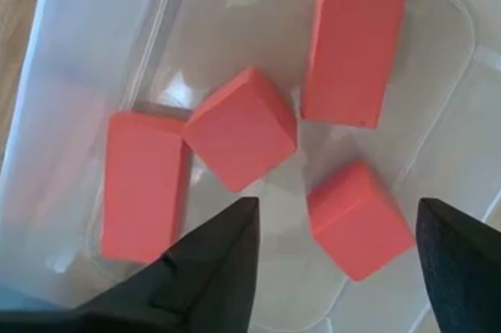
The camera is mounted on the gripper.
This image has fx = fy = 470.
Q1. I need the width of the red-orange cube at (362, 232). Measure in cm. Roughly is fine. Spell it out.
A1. three centimetres

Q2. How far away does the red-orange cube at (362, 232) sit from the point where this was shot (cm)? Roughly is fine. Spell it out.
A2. eighteen centimetres

